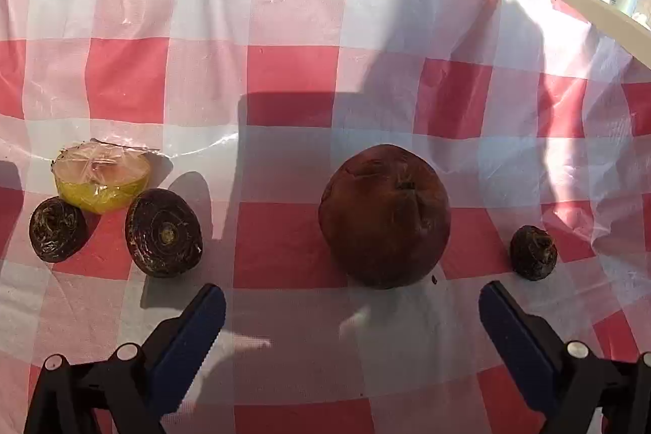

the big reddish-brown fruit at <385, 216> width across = 5.9 cm
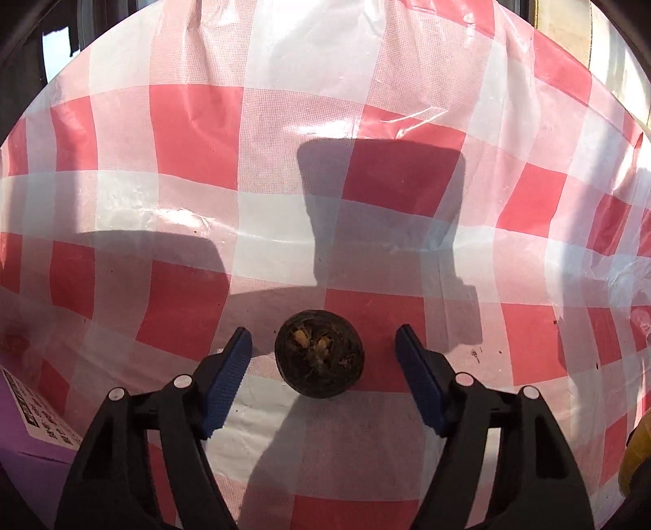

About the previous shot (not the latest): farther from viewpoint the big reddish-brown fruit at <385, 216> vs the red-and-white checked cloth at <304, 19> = the red-and-white checked cloth
